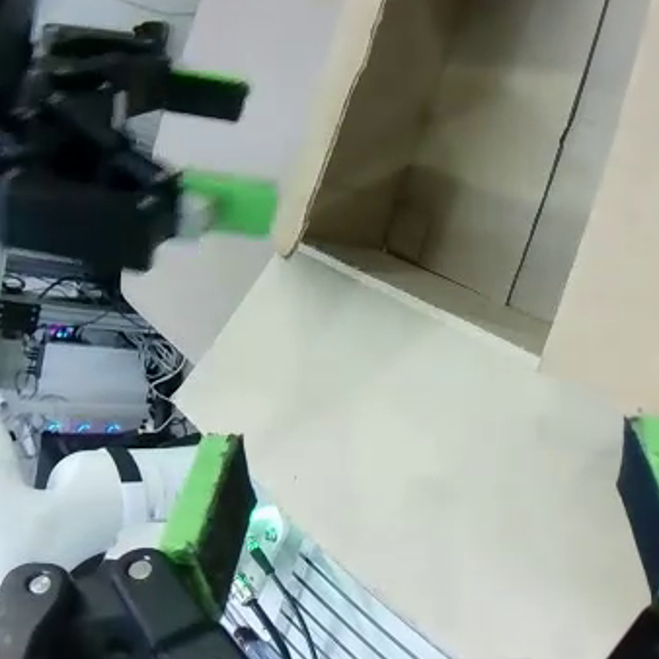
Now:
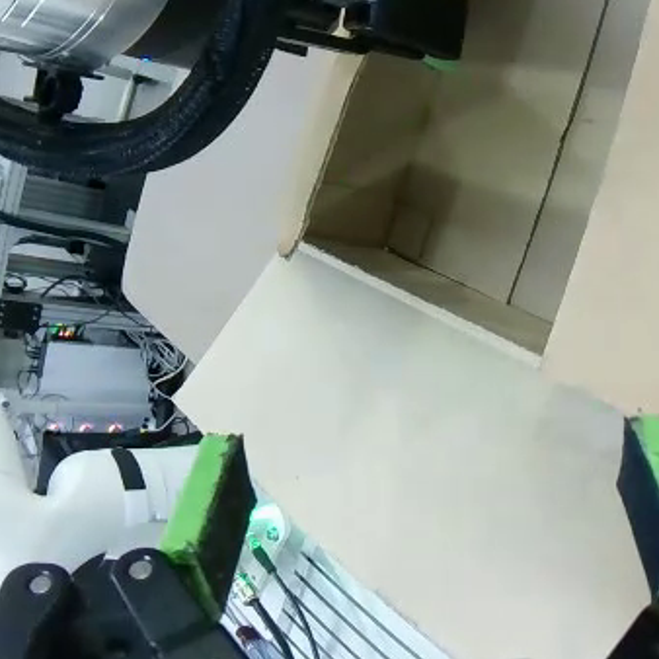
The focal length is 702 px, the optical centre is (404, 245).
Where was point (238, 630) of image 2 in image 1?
[237, 631]
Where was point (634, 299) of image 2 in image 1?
[633, 299]
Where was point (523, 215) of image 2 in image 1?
[522, 216]
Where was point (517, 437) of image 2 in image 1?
[516, 437]
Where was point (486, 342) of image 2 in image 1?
[485, 342]
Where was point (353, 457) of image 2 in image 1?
[352, 457]
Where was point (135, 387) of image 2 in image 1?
[133, 387]
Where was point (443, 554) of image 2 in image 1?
[442, 554]
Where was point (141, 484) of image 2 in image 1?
[139, 485]
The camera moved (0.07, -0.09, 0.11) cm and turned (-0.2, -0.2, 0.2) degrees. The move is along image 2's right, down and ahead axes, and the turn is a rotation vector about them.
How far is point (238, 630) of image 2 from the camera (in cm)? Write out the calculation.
Match in image 1: (237, 631)
Lens distortion: too large to triangulate
Estimated depth ≈ 78.4 cm
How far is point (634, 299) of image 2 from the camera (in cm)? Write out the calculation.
Match in image 1: (633, 299)
Lens distortion: too large to triangulate
Estimated depth ≈ 24.3 cm
